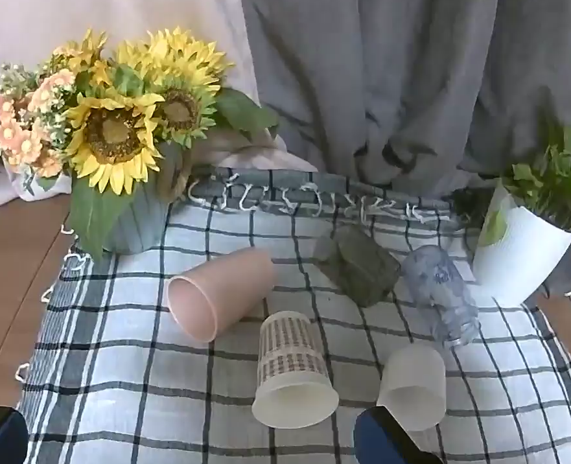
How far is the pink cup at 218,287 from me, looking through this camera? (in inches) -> Its depth is about 15 in.
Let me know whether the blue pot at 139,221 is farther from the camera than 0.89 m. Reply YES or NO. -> NO
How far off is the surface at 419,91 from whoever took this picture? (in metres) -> Roughly 0.55 m from the viewpoint.
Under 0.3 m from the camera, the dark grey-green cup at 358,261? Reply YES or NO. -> NO
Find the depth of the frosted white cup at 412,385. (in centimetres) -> It's roughly 33 cm from the lens.
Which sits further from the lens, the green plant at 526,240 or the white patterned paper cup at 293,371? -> The green plant is the farther one.
